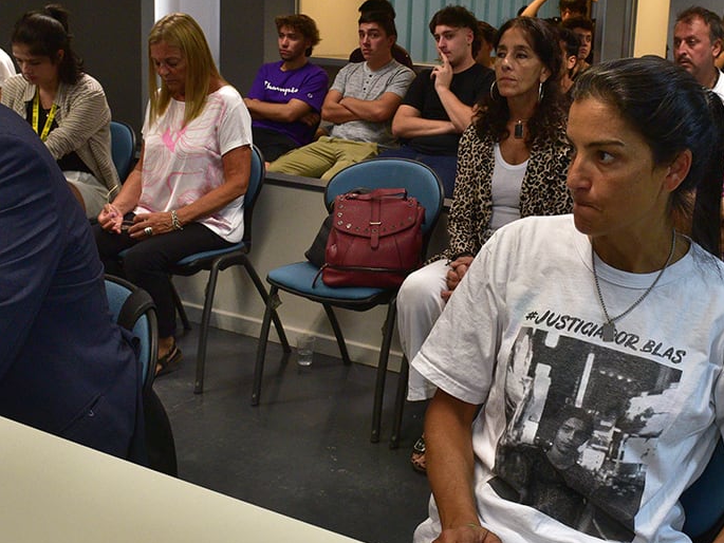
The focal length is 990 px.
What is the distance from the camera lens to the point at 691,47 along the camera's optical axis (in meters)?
3.75

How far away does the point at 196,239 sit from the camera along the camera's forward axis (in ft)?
11.7

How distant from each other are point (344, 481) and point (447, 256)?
76 centimetres

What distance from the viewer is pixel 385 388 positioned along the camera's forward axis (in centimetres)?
357

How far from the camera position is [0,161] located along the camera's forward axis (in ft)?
4.55

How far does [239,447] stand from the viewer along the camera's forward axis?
124 inches

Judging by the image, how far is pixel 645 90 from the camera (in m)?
1.37

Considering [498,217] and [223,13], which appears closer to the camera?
[498,217]

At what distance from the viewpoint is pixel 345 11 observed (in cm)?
760

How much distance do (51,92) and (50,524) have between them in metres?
3.08

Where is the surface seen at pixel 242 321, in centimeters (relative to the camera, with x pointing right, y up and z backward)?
(-50, -21, -421)

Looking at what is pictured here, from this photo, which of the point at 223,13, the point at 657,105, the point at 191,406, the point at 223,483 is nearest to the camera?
the point at 657,105

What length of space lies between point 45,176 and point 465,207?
1.80m

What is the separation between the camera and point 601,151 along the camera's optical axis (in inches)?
54.3

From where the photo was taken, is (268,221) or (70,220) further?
(268,221)

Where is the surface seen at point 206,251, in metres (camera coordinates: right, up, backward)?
(-0.56, 0.07, -3.62)

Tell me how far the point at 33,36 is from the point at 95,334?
2.53 metres

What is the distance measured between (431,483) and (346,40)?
6.57 metres

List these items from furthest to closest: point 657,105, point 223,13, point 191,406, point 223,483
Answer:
1. point 223,13
2. point 191,406
3. point 223,483
4. point 657,105

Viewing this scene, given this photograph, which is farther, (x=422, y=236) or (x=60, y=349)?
(x=422, y=236)

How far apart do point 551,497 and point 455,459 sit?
15 centimetres

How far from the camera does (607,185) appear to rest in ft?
4.48

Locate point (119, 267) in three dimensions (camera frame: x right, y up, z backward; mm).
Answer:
(-921, 18, -3861)
